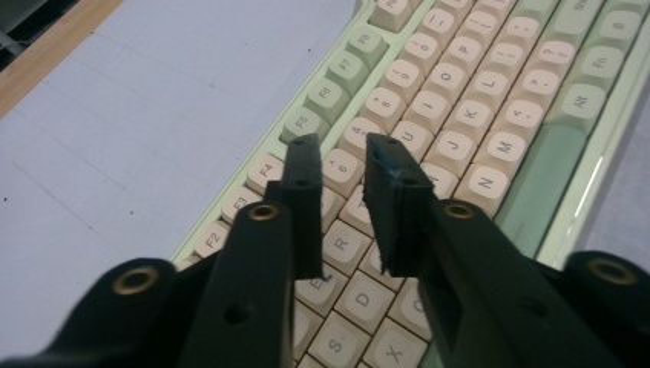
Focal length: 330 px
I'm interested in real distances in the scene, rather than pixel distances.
The Euclidean distance from pixel [269, 239] to pixel [345, 101] measures 11.0 cm.
Seen from the camera, pixel [65, 100] lies at a depth of 26.0 cm.
Weighing pixel [190, 98] against pixel [246, 198] for camera distance, the nearer is pixel [246, 198].
